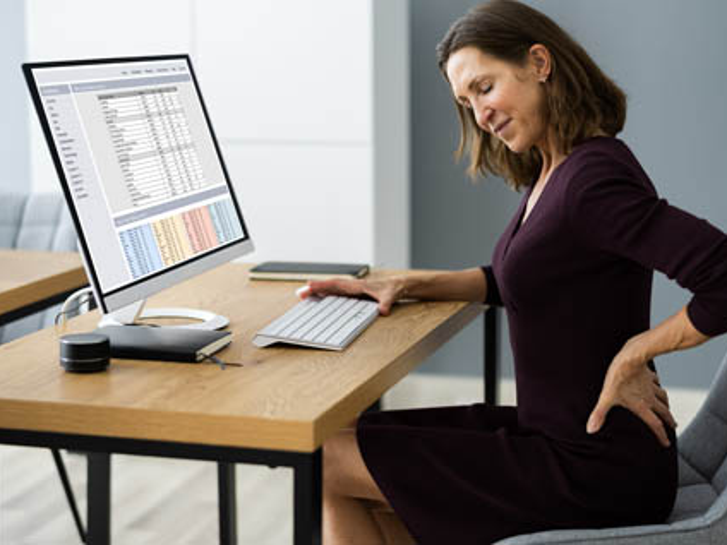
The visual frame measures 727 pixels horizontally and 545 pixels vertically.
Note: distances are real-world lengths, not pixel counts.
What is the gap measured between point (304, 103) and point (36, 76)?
1.87 meters

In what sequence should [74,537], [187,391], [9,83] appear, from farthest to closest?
1. [9,83]
2. [74,537]
3. [187,391]

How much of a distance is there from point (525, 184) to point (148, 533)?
144cm

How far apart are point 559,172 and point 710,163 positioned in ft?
6.90

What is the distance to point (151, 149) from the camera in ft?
6.63

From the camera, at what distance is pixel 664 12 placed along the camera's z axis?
3729 mm

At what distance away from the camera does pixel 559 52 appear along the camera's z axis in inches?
72.7

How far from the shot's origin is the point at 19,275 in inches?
105

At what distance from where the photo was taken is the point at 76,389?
1.63m

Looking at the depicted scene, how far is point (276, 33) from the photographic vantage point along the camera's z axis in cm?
361

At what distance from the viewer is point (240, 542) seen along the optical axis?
2989 millimetres

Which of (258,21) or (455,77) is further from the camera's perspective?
(258,21)

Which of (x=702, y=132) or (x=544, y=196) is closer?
(x=544, y=196)

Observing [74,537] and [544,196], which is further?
[74,537]

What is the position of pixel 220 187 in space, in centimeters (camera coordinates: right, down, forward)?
(-27, -16, 228)

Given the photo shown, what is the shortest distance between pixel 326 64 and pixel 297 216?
46 centimetres

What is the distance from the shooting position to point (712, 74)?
371cm

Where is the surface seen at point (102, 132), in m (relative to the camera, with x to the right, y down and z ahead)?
(-0.41, -0.22, 1.88)

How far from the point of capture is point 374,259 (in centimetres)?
363

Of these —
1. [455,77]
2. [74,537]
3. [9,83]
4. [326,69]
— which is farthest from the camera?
[9,83]

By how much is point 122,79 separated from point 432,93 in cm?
209

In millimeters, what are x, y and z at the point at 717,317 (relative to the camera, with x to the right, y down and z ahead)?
(478, 61, 1632)

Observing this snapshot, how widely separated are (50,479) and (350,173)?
1.23 metres
